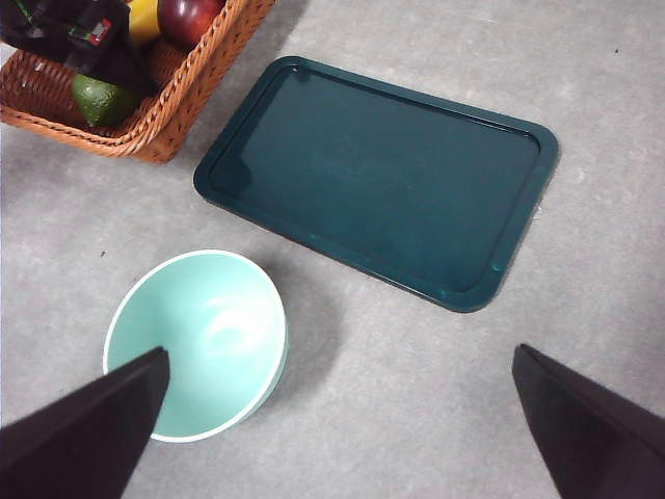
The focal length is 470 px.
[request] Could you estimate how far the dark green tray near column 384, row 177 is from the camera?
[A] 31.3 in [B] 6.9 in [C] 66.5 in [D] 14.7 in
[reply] [D] 14.7 in
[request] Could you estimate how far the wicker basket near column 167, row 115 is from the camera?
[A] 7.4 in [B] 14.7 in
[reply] [B] 14.7 in
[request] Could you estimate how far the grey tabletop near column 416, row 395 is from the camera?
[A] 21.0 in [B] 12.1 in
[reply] [B] 12.1 in
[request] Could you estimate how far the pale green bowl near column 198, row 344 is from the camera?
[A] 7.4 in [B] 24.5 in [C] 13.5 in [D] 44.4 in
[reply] [C] 13.5 in
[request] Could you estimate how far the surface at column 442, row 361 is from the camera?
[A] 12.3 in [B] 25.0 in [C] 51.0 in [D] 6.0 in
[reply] [A] 12.3 in
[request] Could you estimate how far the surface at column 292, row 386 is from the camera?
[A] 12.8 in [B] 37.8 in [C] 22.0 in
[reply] [A] 12.8 in
